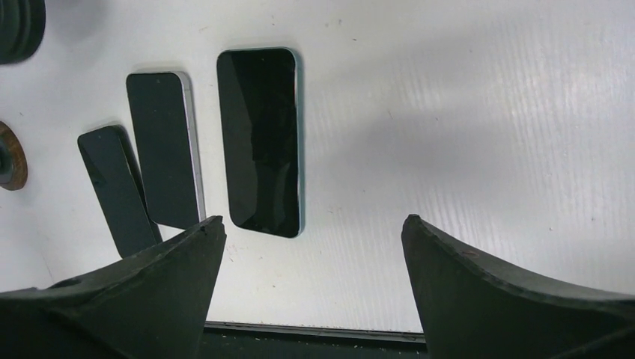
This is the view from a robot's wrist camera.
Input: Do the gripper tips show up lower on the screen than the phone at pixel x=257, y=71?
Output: yes
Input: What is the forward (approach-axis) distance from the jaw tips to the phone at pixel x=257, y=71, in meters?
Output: 0.138
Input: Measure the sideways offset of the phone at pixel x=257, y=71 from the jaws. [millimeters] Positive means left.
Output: +44
